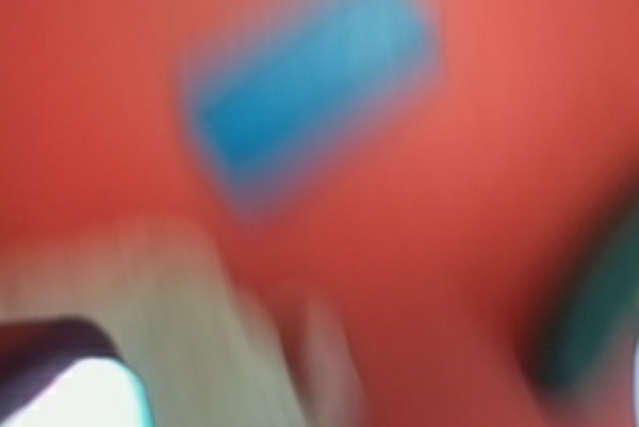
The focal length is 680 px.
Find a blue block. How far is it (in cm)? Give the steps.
Pixel: (273, 97)
Edges: (269, 15), (354, 132)
Span in pixels = sqrt((354 - 269)**2 + (132 - 15)**2) = 145 px
Physical span ~ 3.8 cm
Depth = focal length * physical span / span in pixels = 680 * 3.8 / 145 = 17.8 cm
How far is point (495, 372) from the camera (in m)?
0.182
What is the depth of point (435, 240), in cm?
18.1
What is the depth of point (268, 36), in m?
0.177
